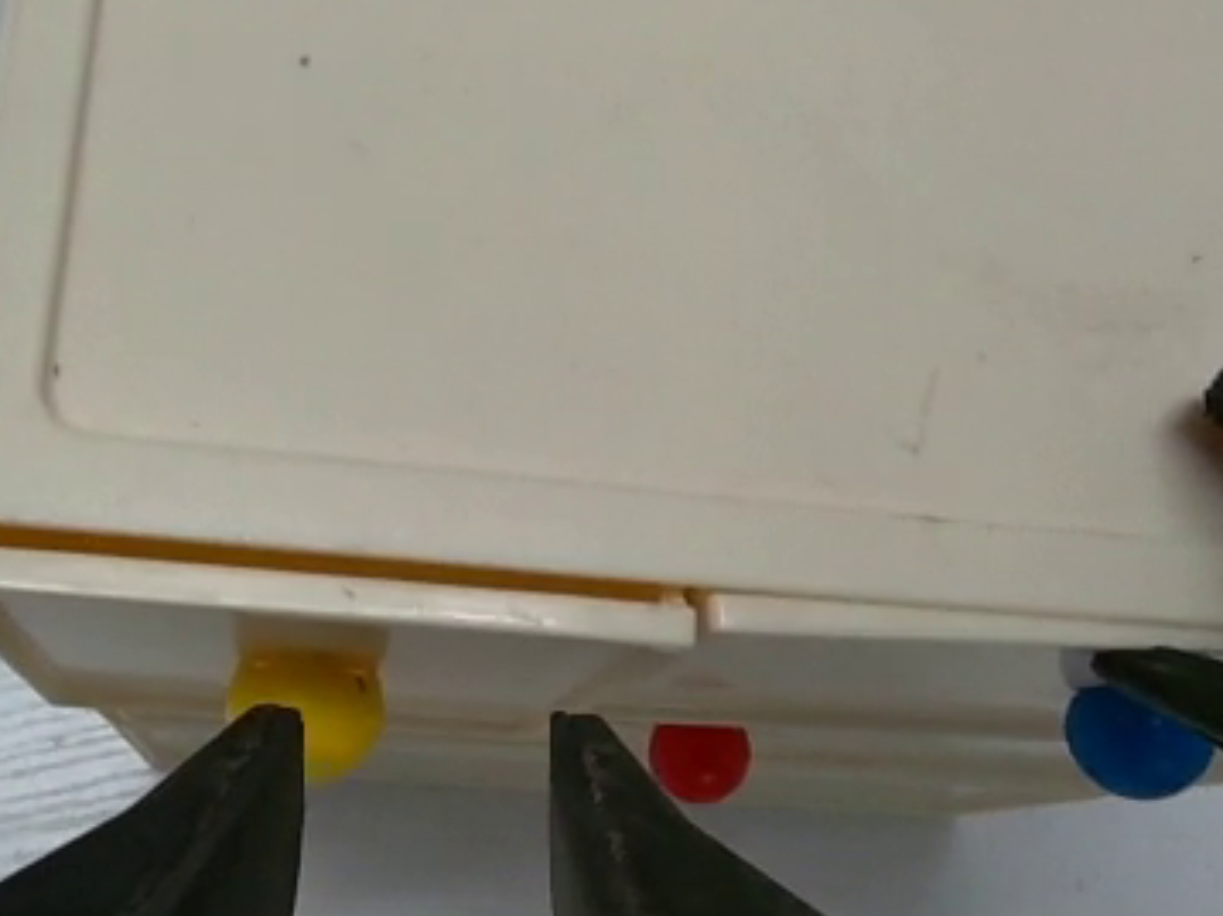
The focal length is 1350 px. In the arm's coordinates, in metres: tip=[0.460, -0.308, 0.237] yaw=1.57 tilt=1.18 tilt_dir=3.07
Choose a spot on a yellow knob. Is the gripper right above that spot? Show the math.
Yellow knob: at (312, 702)
Where the gripper would land: (309, 884)
Error right in the picture ~ -0.011 m
Error up in the picture ~ 0.006 m
Picture right, in the arm's axes = (cos(yaw), sin(yaw)) = (cos(1.57), sin(1.57)) = (0.001, 1.000)
Picture up, in the arm's axes = (-sin(yaw), cos(yaw)) = (-1.000, 0.001)
Move = error right * picture right + error up * picture up = -0.011 * (0.001, 1.000) + 0.006 * (-1.000, 0.001) = (-0.006, -0.011) m
Goal = tip + move = (0.460, -0.308) + (-0.006, -0.011) = (0.454, -0.319) m
Length of the move = sqrt((-0.006)**2 + (-0.011)**2) = 0.013 m
Lined up (within 0.02 m)? 0.013 < 0.02, so yes
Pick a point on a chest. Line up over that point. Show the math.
Chest: at (705, 169)
Where the gripper would land: (309, 884)
Error right in the picture ~ 0.027 m
Error up in the picture ~ 0.060 m
Picture right, in the arm's axes = (cos(yaw), sin(yaw)) = (cos(1.57), sin(1.57)) = (0.001, 1.000)
Picture up, in the arm's axes = (-sin(yaw), cos(yaw)) = (-1.000, 0.001)
Move = error right * picture right + error up * picture up = 0.027 * (0.001, 1.000) + 0.060 * (-1.000, 0.001) = (-0.060, 0.027) m
Goal = tip + move = (0.460, -0.308) + (-0.060, 0.027) = (0.400, -0.281) m
Length of the move = sqrt((-0.060)**2 + 0.027**2) = 0.066 m
Lined up to begin with (within 0.02 m)? 0.066 >= 0.02, so no
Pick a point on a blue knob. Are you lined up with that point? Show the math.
Blue knob: at (1135, 739)
Where the gripper would land: (309, 884)
Error right in the picture ~ 0.093 m
Error up in the picture ~ 0.005 m
Picture right, in the arm's axes = (cos(yaw), sin(yaw)) = (cos(1.57), sin(1.57)) = (0.001, 1.000)
Picture up, in the arm's axes = (-sin(yaw), cos(yaw)) = (-1.000, 0.001)
Move = error right * picture right + error up * picture up = 0.093 * (0.001, 1.000) + 0.005 * (-1.000, 0.001) = (-0.005, 0.093) m
Goal = tip + move = (0.460, -0.308) + (-0.005, 0.093) = (0.455, -0.215) m
Length of the move = sqrt((-0.005)**2 + 0.093**2) = 0.093 m
Lined up (within 0.02 m)? 0.093 >= 0.02, so no
